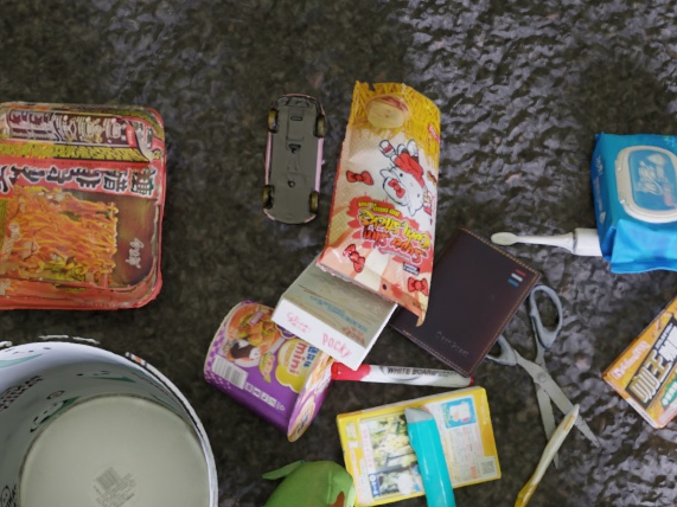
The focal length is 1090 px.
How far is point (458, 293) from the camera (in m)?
1.015
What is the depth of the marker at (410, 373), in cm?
99.4
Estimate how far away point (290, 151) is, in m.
1.008
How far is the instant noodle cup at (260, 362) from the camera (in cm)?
97.7
